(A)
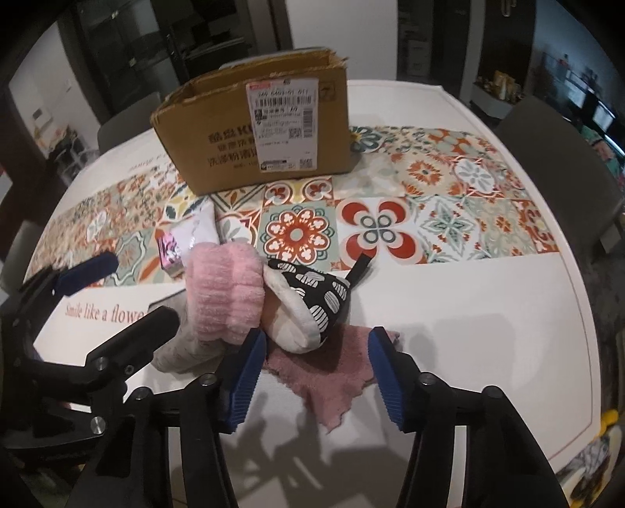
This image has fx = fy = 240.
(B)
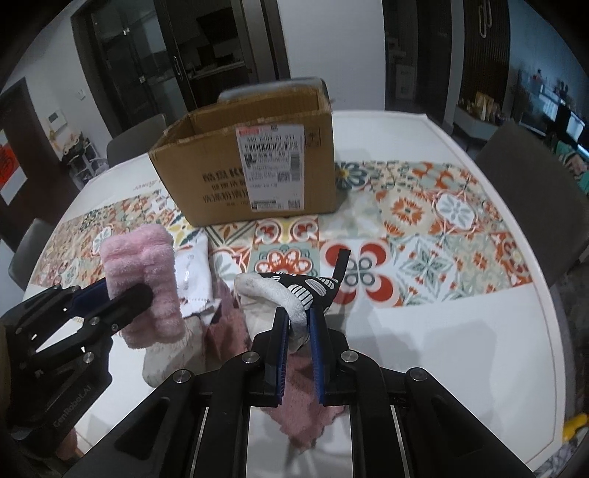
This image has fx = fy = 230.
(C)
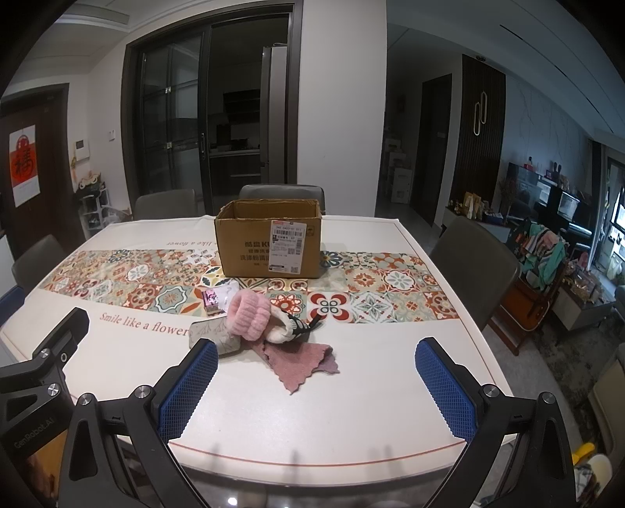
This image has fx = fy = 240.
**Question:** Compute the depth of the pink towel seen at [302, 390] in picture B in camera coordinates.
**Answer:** 184mm

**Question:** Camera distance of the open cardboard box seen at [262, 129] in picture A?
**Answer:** 238mm

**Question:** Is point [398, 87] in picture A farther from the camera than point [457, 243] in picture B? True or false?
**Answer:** true

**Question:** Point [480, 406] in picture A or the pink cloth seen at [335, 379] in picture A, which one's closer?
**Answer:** point [480, 406] in picture A

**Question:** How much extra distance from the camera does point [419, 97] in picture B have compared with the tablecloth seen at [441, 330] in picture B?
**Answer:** 2192mm

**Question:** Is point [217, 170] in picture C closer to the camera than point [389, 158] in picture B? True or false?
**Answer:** false

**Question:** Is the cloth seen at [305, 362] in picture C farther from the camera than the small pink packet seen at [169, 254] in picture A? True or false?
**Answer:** true

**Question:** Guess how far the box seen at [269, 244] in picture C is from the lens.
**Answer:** 518mm

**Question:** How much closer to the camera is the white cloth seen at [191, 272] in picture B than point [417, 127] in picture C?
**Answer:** 2808mm

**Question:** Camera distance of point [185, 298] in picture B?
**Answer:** 258mm

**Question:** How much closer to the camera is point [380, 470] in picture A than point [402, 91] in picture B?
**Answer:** 2338mm

